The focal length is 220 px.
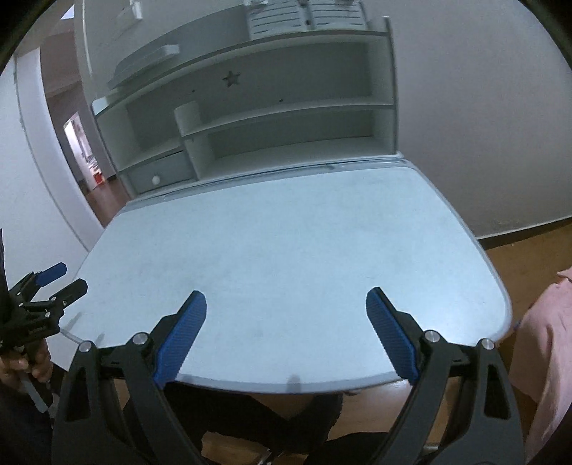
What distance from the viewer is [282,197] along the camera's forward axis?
0.382 meters

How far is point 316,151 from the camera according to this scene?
1.707ft

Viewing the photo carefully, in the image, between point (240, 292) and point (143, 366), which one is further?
point (240, 292)

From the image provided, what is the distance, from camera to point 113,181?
338.4 cm

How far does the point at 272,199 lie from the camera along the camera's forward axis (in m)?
0.381

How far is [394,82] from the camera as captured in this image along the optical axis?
0.337 meters

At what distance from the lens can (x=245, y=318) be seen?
22.1 cm

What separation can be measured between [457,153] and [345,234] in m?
0.695

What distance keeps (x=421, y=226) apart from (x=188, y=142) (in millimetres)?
513

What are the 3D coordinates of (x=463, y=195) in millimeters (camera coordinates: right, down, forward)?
(755, -166, 704)

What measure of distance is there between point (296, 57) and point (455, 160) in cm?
65.7

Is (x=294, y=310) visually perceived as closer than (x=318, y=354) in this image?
No

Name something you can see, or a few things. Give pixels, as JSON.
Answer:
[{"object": "pink bed", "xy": [547, 358]}]

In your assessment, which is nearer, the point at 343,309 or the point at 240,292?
the point at 343,309

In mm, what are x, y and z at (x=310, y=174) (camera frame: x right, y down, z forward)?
(46, -120, 427)

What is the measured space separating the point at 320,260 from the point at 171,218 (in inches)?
12.39

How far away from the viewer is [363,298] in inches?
8.44

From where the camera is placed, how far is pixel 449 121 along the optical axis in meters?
0.516
